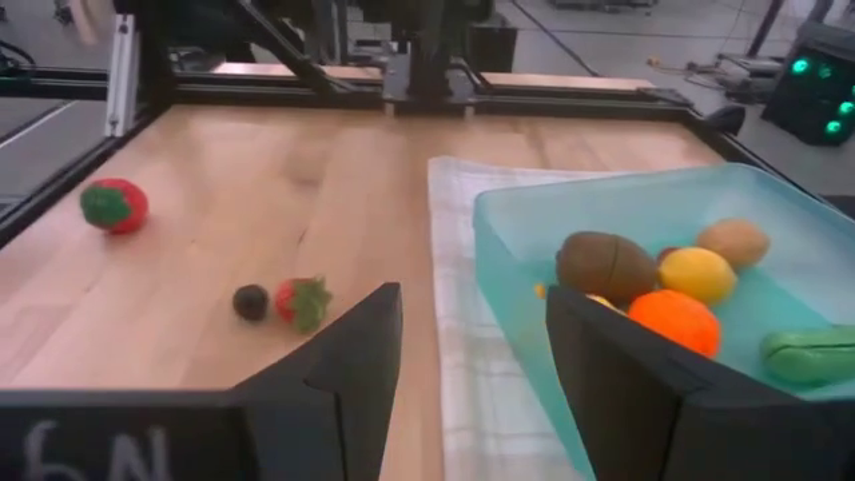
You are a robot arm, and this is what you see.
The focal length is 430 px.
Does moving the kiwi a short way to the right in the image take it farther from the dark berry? Yes.
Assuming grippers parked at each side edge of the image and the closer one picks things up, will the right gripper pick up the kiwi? Yes.
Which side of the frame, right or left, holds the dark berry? Left.
